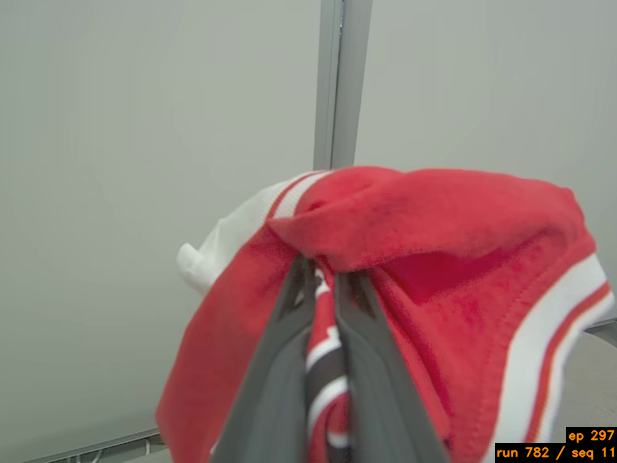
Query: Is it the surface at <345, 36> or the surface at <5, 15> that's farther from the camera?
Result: The surface at <345, 36>.
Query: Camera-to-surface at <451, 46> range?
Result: Approximately 21.8 inches.
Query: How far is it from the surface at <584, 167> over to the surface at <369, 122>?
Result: Approximately 19.3 inches.
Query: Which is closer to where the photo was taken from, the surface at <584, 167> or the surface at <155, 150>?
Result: The surface at <155, 150>.
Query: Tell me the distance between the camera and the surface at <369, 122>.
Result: Approximately 22.8 inches.
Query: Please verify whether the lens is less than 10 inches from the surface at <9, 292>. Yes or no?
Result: No.
